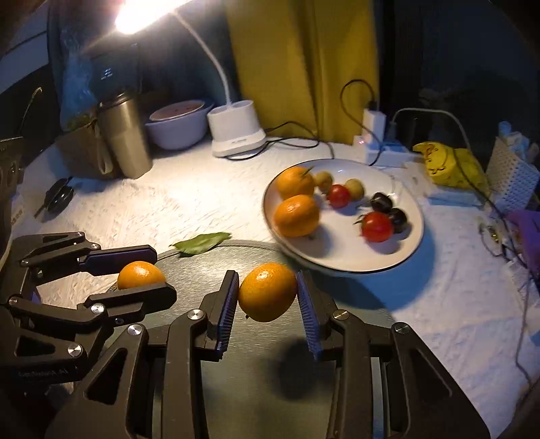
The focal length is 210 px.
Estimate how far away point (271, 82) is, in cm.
32.0
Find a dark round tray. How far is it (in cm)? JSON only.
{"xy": [257, 388], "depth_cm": 11.2}
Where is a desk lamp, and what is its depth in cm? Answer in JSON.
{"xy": [236, 128], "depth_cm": 36.1}
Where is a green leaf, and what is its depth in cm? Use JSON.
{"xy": [201, 242], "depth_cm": 21.4}
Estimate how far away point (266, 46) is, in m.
0.259
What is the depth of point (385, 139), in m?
0.313
